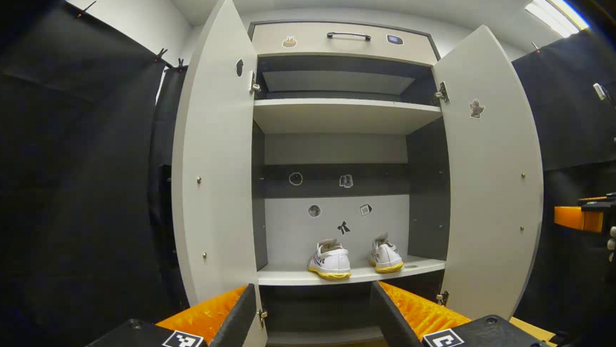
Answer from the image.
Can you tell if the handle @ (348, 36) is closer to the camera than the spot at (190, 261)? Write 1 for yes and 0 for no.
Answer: 0
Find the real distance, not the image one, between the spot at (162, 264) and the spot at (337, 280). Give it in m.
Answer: 0.810m
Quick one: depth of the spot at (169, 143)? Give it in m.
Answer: 0.866m
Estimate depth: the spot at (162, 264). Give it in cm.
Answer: 77.8cm
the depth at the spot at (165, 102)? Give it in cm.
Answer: 88.2cm
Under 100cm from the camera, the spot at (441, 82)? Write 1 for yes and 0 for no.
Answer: 1
